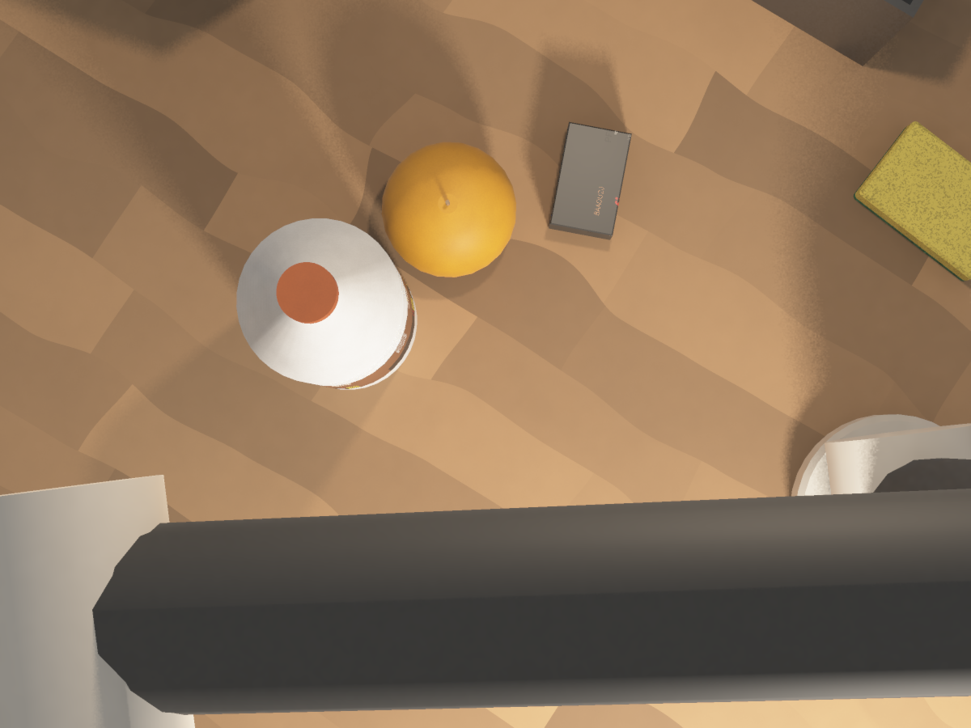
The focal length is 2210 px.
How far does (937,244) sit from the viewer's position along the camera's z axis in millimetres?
1377

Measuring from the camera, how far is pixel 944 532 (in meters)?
0.740

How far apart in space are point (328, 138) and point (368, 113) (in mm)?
30

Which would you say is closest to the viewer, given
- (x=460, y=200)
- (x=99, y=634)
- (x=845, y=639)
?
(x=845, y=639)

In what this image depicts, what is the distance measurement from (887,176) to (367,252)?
1.270 ft

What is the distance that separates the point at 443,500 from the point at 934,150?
0.378m

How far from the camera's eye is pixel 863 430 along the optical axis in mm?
1366

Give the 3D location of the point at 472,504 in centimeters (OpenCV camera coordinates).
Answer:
(-0.8, 8.9, 140.1)

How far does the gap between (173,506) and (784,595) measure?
0.724 meters

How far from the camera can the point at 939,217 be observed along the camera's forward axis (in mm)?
1378

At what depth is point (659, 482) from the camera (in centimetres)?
140.1

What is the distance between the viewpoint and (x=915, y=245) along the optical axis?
1.401m

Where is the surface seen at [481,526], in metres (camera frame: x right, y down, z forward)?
(-0.002, 0.058, 0.782)

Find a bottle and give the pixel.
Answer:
(326, 306)

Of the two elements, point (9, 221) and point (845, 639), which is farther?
point (9, 221)

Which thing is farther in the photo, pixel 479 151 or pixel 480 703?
pixel 479 151

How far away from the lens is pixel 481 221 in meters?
1.333

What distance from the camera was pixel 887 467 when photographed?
126.4 cm
